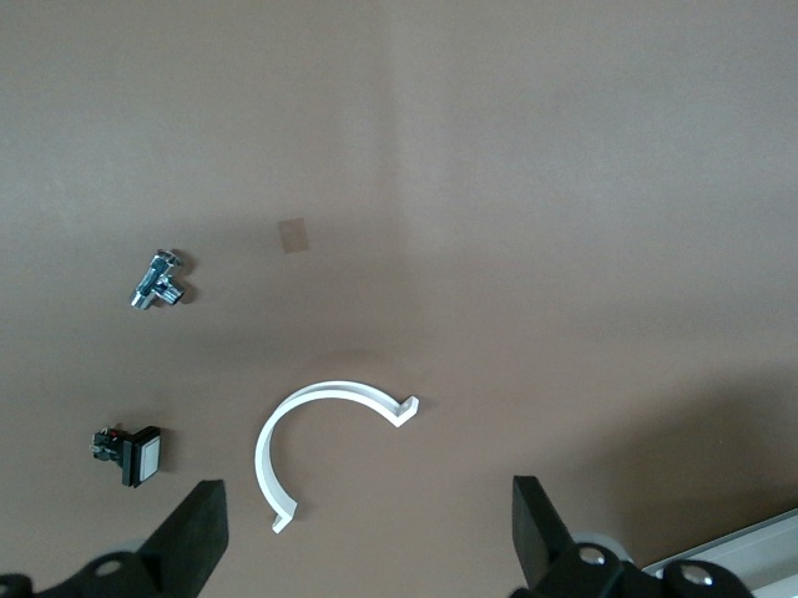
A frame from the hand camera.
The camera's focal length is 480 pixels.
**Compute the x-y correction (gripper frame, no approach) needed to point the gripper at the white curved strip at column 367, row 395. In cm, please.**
Left 2.4cm / down 5.0cm.

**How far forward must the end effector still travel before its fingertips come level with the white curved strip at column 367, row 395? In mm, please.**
About 290mm.

